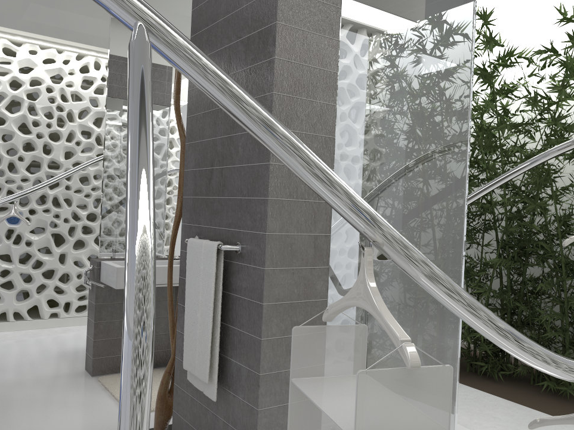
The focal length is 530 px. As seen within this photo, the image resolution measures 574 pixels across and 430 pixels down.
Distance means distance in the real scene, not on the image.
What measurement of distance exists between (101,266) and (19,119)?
2767 mm

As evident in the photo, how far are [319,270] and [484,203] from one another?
3609 mm

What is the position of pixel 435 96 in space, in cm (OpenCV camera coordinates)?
(71, -57, 251)

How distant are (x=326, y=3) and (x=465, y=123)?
3.22ft

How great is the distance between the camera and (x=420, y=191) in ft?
8.12

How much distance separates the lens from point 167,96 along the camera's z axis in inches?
169

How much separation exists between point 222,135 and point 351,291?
1320mm

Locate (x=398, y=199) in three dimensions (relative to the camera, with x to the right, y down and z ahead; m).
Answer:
(0.51, -0.07, 2.39)

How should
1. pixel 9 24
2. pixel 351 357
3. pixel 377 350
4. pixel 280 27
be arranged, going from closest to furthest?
pixel 351 357 < pixel 280 27 < pixel 377 350 < pixel 9 24

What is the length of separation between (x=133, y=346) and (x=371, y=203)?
1.74 meters

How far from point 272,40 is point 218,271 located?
94 cm

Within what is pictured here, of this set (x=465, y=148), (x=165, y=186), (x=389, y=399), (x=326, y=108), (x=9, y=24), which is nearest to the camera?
(x=389, y=399)

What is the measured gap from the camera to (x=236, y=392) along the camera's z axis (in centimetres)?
214

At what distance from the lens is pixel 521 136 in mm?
5587

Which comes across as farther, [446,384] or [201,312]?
[201,312]

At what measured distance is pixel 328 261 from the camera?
217 cm

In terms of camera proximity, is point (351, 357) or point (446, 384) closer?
point (446, 384)

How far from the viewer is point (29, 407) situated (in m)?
3.28

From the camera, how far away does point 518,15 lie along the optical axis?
566cm

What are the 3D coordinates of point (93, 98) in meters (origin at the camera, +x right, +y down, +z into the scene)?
(-2.24, -1.36, 6.15)

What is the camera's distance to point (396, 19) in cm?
235

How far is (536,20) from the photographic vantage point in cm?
549

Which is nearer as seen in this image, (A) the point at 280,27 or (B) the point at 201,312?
(A) the point at 280,27
